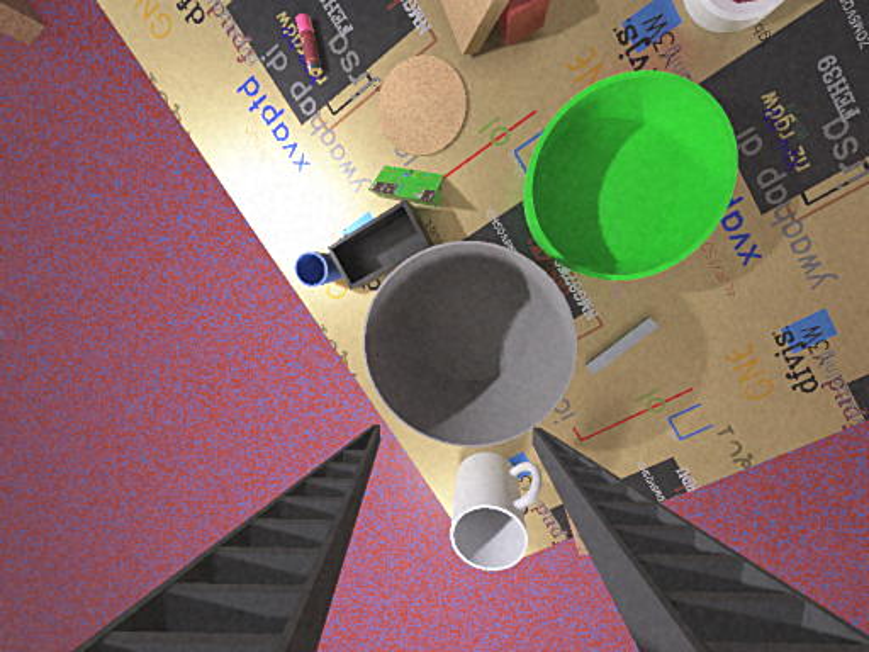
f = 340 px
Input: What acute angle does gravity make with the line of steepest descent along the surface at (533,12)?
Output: 1°.
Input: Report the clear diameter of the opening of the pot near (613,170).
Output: 15 centimetres.
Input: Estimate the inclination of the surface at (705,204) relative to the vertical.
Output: 3°.
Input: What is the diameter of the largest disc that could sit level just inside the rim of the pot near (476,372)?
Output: 17 centimetres.
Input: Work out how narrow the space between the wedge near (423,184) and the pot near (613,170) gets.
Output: 9 centimetres.
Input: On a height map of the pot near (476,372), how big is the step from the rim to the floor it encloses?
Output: 12 centimetres.
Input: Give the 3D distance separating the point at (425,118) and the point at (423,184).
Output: 7 centimetres.
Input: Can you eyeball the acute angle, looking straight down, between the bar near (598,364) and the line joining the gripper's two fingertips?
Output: 44°.
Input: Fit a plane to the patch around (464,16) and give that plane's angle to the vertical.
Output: 31°.
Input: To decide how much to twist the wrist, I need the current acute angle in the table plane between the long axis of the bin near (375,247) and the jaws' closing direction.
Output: 29°.
